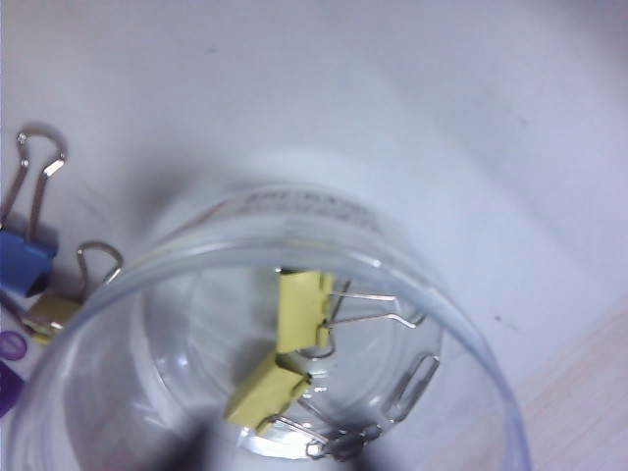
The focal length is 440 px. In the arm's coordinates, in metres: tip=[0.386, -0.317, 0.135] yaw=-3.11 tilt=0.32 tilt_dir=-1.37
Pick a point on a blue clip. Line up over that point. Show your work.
Blue clip: pixel (25, 257)
Spot straight below the gripper: (300, 334)
Error right in the picture ≈ -0.082 m
Error up in the picture ≈ 0.022 m
Picture right, in the arm's axes = (cos(yaw), sin(yaw)) = (cos(-3.11), sin(-3.11)) = (-1.000, -0.032)
Picture up, in the arm's axes = (-sin(yaw), cos(yaw)) = (0.032, -1.000)
Move = error right * picture right + error up * picture up = -0.082 * (-1.000, -0.032) + 0.022 * (0.032, -1.000) = (0.083, -0.019) m
New position = tip + move = (0.386, -0.317) + (0.083, -0.019) = (0.469, -0.336) m
Length of the move = sqrt(0.083^2 + (-0.019)^2) = 0.085 m
Lined up already (within 0.02 m)? 0.085 >= 0.02, so no
